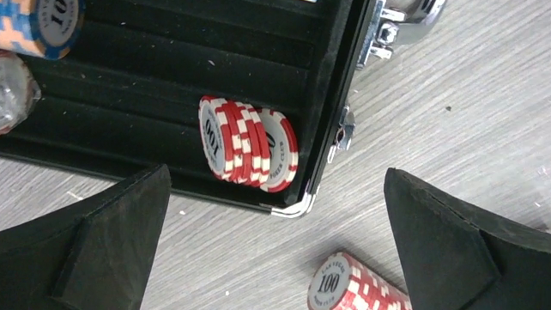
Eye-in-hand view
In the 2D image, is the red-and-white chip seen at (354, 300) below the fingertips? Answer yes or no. yes
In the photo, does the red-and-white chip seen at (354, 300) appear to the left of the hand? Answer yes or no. no
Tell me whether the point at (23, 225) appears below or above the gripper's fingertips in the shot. below
